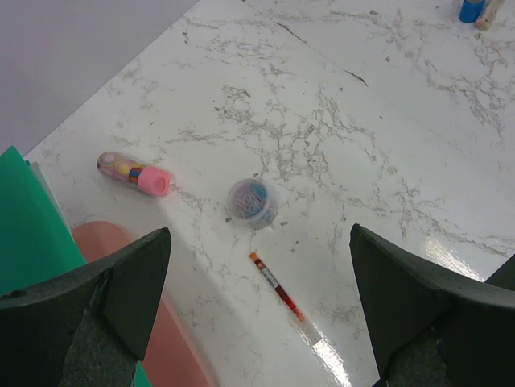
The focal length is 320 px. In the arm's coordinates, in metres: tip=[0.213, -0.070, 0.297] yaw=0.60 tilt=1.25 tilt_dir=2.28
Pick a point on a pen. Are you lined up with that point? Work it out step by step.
Pen: pixel (308, 330)
Going straight down, the gripper lands at: (327, 284)
Gap right in the picture ≈ -0.027 m
Gap up in the picture ≈ -0.055 m
Picture right, in the arm's axes = (cos(yaw), sin(yaw)) = (cos(0.60), sin(0.60)) = (0.825, 0.565)
Picture up, in the arm's axes = (-sin(yaw), cos(yaw)) = (-0.565, 0.825)
Move = gap right × picture right + gap up × picture up = -0.027 × (0.825, 0.565) + (-0.055) × (-0.565, 0.825) = (0.009, -0.061) m
New position = tip + move = (0.213, -0.070) + (0.009, -0.061) = (0.222, -0.131) m
Distance to move = √(0.009² + (-0.061)²) = 0.062 m
Lined up (within 0.02 m)? 0.062 ≥ 0.02, so no
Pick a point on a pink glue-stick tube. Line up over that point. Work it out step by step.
Pink glue-stick tube: pixel (150, 179)
Going straight down, the gripper lands at: (327, 284)
Gap right in the picture ≈ -0.254 m
Gap up in the picture ≈ 0.159 m
Picture right, in the arm's axes = (cos(yaw), sin(yaw)) = (cos(0.60), sin(0.60)) = (0.825, 0.565)
Picture up, in the arm's axes = (-sin(yaw), cos(yaw)) = (-0.565, 0.825)
Move = gap right × picture right + gap up × picture up = -0.254 × (0.825, 0.565) + 0.159 × (-0.565, 0.825) = (-0.299, -0.012) m
New position = tip + move = (0.213, -0.070) + (-0.299, -0.012) = (-0.086, -0.082) m
Distance to move = √((-0.299)² + (-0.012)²) = 0.299 m
Already lined up (within 0.02 m)? 0.299 ≥ 0.02, so no
